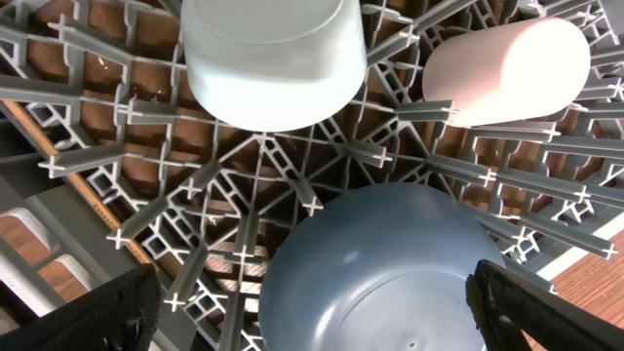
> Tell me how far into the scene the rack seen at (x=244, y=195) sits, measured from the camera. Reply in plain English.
The distance between the lens and the rack seen at (x=244, y=195) is 0.270 m.
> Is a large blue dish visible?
Yes.
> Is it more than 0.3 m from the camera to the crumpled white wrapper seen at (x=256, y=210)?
I can't find the crumpled white wrapper in this picture.
